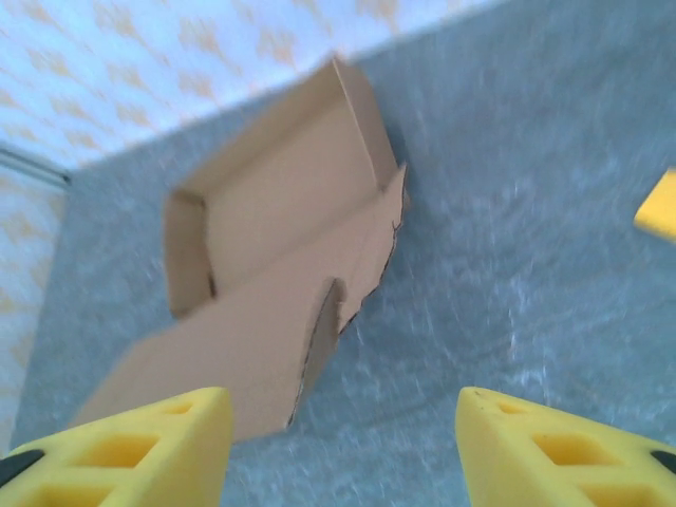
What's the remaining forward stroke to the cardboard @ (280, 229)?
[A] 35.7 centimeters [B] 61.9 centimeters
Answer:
[A] 35.7 centimeters
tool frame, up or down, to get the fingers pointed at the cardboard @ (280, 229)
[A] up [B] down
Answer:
[B] down
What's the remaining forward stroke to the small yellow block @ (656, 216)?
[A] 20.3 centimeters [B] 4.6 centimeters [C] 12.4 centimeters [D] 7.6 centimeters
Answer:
[A] 20.3 centimeters
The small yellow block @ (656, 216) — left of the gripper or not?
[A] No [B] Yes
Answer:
[A] No
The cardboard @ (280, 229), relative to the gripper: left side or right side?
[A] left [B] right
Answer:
[A] left
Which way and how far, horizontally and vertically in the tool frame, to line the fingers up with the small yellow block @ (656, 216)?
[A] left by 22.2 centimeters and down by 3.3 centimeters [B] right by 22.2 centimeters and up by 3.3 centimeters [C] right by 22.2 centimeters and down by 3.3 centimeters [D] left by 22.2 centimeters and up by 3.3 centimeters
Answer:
[C] right by 22.2 centimeters and down by 3.3 centimeters
